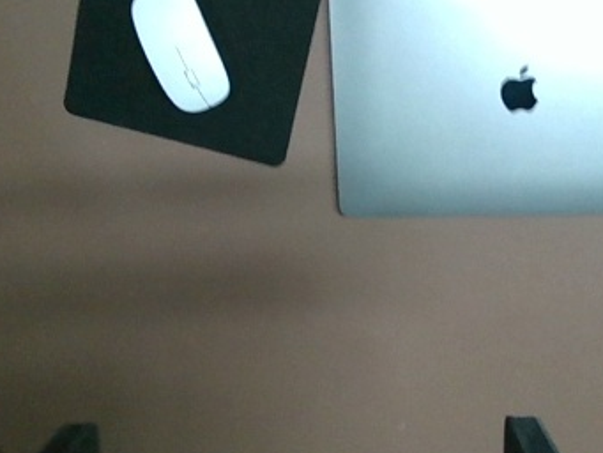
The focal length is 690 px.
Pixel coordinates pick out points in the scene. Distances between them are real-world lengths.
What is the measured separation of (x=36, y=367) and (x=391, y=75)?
445 mm

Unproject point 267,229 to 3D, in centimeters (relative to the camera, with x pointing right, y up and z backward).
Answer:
(-2.9, -0.1, -61.8)

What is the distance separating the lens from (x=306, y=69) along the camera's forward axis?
1.889ft

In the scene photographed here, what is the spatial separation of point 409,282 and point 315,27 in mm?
235

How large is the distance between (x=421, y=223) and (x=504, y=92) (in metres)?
0.132

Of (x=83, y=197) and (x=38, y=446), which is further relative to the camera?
(x=38, y=446)

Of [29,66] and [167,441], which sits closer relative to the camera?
[29,66]

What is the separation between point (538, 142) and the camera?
549 millimetres

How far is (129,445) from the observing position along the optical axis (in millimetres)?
700

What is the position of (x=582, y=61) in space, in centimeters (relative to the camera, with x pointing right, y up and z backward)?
(22.6, 13.3, -52.7)

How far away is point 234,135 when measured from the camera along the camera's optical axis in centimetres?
60.1

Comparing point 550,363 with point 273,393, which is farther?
point 273,393

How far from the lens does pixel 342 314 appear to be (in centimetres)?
62.6

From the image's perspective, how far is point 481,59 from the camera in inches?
21.30

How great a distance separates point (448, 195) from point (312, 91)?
0.479 feet

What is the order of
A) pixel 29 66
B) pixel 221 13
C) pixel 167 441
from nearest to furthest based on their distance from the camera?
pixel 221 13, pixel 29 66, pixel 167 441

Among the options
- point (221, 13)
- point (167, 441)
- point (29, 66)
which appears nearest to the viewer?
point (221, 13)

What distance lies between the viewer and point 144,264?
649 millimetres

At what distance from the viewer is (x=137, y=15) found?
0.574 meters

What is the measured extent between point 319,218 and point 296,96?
0.109 meters

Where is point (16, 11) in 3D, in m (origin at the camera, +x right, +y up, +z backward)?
(-0.251, 0.191, -0.610)

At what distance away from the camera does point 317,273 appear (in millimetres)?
621

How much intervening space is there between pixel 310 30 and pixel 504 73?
0.541 feet
